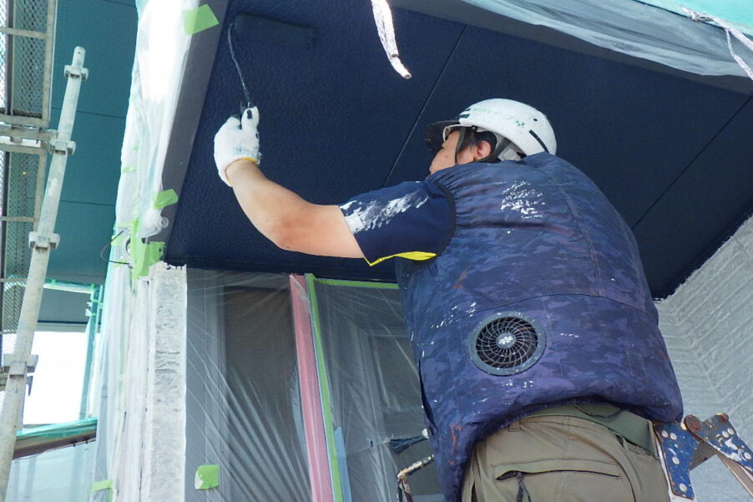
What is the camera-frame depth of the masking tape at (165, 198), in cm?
171.0
